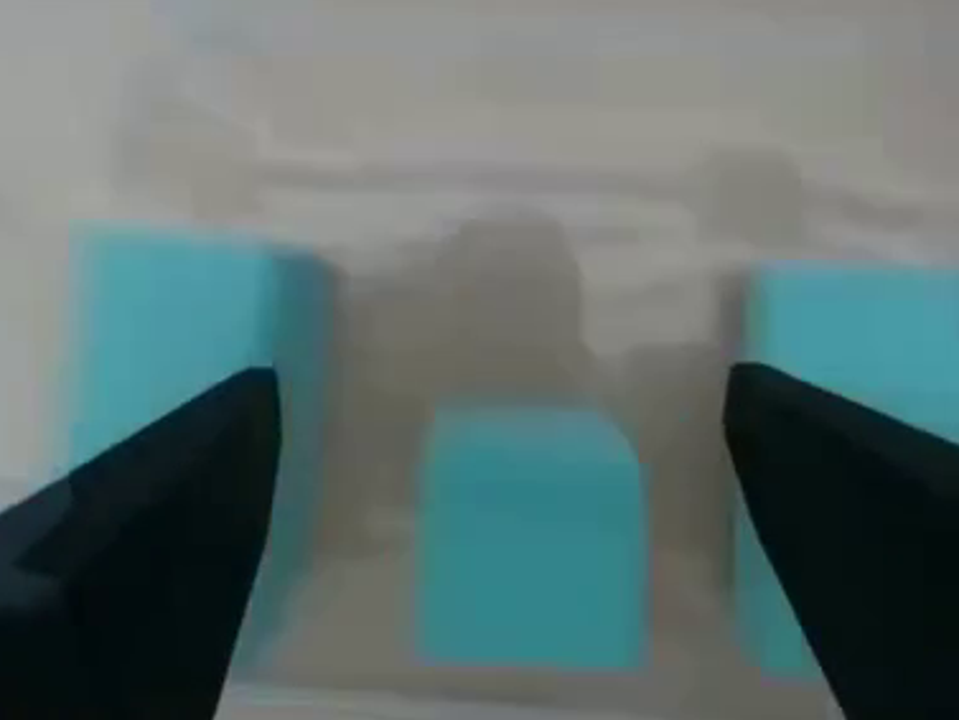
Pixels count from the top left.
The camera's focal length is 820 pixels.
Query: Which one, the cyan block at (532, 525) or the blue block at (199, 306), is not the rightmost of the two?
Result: The blue block.
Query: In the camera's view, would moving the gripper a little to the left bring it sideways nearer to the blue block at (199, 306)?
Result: Yes.
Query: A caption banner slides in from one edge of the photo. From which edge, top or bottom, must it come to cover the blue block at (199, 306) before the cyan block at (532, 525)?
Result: Top.
